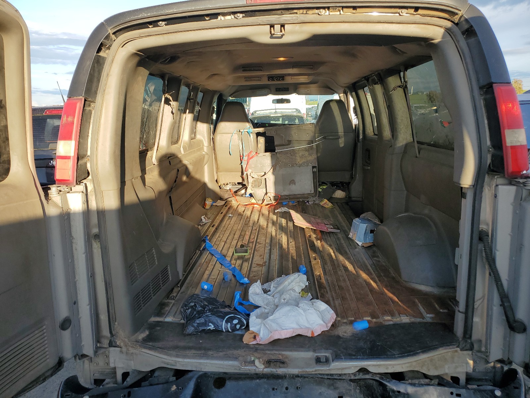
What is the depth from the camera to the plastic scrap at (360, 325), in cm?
186.7
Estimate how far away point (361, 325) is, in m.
1.846
